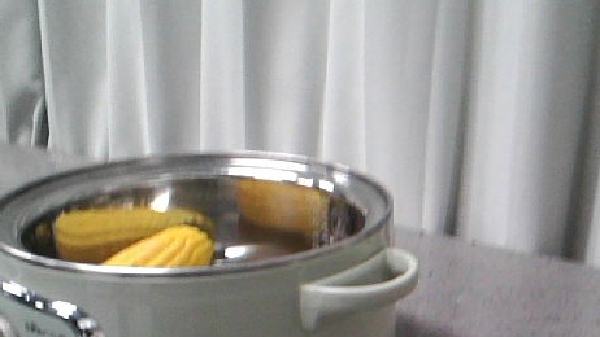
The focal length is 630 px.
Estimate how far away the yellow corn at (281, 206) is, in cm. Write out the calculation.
Actual size ≈ 3.7 cm
Edges: (277, 229), (287, 183)
Size in the image = √((287 - 277)² + (229 - 183)²) = 47 px
Distance = focal length · actual size / size in the image = 630 · 3.7 / 47 = 49.6 cm
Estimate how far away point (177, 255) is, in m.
0.436
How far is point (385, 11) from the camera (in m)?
0.699
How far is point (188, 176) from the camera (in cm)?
49.7
